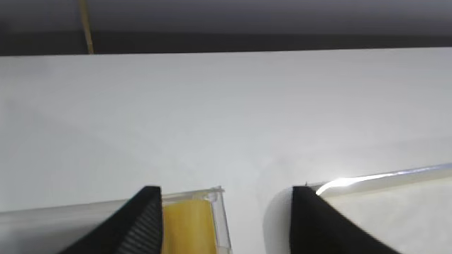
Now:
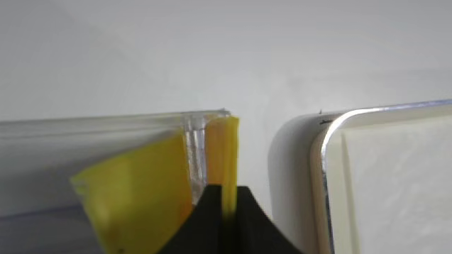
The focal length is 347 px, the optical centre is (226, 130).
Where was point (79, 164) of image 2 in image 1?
hidden
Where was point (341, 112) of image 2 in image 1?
[322, 183]
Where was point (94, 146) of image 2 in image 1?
hidden
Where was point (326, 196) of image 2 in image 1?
out of view
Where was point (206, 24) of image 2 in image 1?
[207, 116]
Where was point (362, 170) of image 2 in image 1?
hidden
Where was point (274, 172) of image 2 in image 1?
[268, 237]
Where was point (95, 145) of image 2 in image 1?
hidden
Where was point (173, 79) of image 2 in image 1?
[181, 160]
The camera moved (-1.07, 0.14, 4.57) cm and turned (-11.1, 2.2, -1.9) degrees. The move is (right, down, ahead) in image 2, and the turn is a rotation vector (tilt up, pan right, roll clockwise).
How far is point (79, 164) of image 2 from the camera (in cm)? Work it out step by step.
In image 1: hidden, so can't triangulate
Depth by eye ~ 18.1 cm
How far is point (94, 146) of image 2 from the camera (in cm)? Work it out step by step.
In image 1: hidden, so can't triangulate
Depth by eye ~ 18.3 cm
